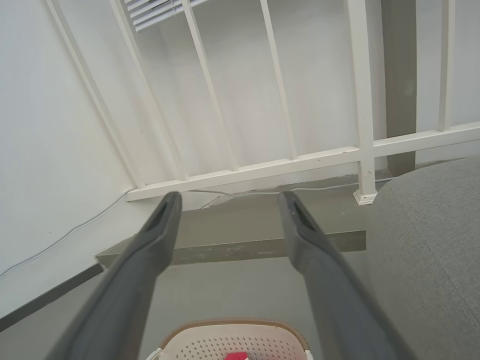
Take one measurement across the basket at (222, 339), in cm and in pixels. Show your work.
Real size ~ 26.1 cm
Endpoints: (165, 339), (304, 339)
Size in the image = 304 - 165 = 139 px
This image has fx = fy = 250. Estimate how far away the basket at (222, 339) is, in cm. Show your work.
Depth = focal length * real size / size in the image = 250 * 26.1 / 139 = 46.9 cm
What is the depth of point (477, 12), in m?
0.62
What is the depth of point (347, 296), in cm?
6.3
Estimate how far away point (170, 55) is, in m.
0.92
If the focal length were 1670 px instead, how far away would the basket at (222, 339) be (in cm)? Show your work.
Depth = focal length * real size / size in the image = 1670 * 26.1 / 139 = 313.6 cm
